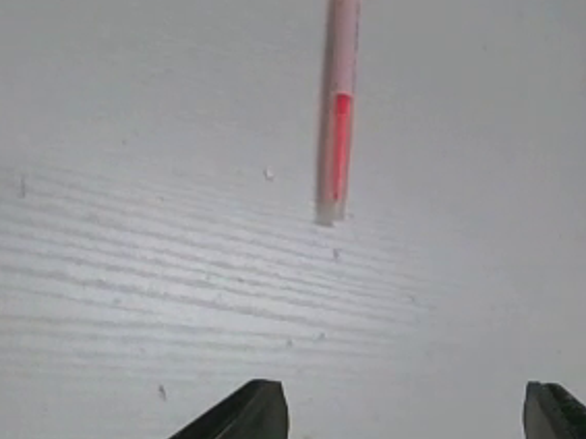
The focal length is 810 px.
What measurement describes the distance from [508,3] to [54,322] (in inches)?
10.93

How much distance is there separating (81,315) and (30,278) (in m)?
0.019

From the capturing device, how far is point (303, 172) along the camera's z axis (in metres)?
0.331

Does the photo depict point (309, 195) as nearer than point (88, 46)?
No

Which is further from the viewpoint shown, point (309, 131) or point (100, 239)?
point (309, 131)

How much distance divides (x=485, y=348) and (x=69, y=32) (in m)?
0.205

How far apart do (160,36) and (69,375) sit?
5.09 inches

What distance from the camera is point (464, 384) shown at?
1.110ft

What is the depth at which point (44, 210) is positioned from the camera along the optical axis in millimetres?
281

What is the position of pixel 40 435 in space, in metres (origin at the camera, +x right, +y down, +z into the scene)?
(-0.077, 0.067, 0.259)

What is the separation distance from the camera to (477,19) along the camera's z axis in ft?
1.325

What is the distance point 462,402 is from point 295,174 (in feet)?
0.388

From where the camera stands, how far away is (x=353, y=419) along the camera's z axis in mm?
309

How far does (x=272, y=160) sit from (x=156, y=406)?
0.105 m

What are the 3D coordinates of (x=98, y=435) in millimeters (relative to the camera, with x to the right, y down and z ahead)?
(-62, 70, 266)

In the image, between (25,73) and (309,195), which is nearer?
(25,73)

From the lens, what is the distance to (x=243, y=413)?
125 millimetres

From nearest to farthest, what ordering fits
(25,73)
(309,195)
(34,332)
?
(34,332) < (25,73) < (309,195)

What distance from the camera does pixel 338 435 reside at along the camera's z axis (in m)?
0.304

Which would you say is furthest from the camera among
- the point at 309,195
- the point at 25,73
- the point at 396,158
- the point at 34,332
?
the point at 396,158

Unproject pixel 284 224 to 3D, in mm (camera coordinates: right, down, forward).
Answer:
(-2, 2, 320)

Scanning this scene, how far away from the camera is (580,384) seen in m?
0.370

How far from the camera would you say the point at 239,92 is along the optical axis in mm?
328
